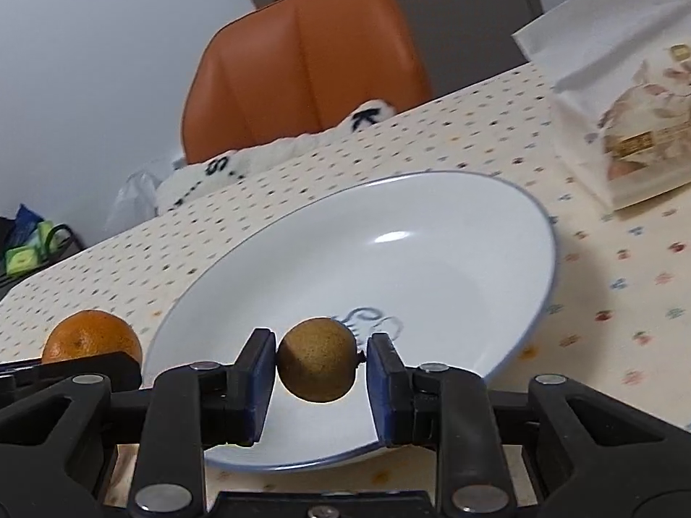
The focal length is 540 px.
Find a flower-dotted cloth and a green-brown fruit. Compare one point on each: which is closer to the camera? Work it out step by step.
Flower-dotted cloth: at (687, 305), depth ≈ 18.7 cm
Green-brown fruit: at (317, 357), depth ≈ 12.8 cm
Depths: 12.8 < 18.7
Closer to the camera: green-brown fruit
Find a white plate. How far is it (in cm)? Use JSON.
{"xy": [446, 260], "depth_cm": 27.8}
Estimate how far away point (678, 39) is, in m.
0.240
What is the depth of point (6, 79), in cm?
171.1
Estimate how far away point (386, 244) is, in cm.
31.3
